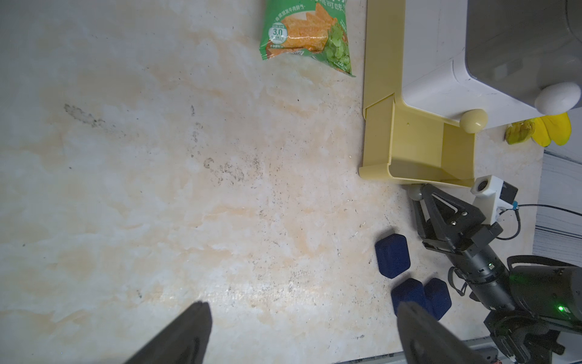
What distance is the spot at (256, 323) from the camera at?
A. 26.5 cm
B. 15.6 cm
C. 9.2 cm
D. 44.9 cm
A. 26.5 cm
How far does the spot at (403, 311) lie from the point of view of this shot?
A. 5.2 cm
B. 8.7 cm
B. 8.7 cm
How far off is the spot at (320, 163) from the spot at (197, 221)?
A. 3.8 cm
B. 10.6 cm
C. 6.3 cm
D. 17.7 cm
D. 17.7 cm
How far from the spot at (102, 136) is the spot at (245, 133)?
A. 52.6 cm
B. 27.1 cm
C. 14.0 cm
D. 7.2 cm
C. 14.0 cm
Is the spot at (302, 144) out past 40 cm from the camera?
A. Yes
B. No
B. No
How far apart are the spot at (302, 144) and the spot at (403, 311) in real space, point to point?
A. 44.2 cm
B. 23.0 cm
B. 23.0 cm
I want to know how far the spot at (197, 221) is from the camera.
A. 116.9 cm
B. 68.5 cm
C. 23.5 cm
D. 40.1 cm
C. 23.5 cm
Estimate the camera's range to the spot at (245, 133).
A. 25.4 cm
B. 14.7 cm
A. 25.4 cm
